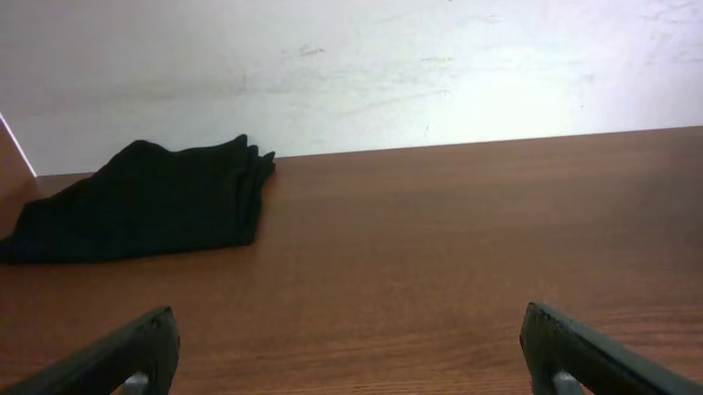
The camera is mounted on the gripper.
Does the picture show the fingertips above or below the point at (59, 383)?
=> Above
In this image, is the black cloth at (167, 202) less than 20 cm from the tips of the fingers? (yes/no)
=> No
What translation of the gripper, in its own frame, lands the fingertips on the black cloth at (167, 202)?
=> Left: 24.6 cm; down: 13.9 cm; forward: 34.8 cm
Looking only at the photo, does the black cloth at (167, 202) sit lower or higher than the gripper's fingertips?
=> Higher
